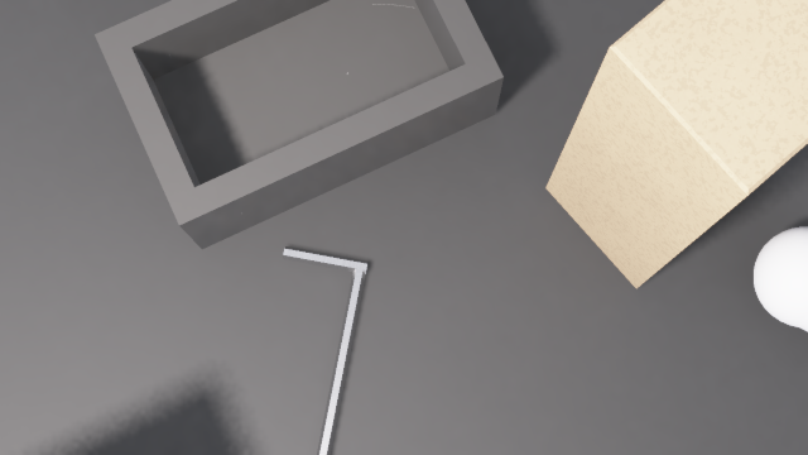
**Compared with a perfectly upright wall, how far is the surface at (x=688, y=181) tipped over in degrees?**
0

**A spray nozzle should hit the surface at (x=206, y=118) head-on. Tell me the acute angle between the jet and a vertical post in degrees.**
0

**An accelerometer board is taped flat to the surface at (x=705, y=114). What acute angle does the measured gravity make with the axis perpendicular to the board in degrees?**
0

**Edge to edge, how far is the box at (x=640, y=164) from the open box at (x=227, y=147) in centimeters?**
2.8

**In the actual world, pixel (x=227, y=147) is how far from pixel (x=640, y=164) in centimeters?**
14.1

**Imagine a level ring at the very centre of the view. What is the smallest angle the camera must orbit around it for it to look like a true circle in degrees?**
11

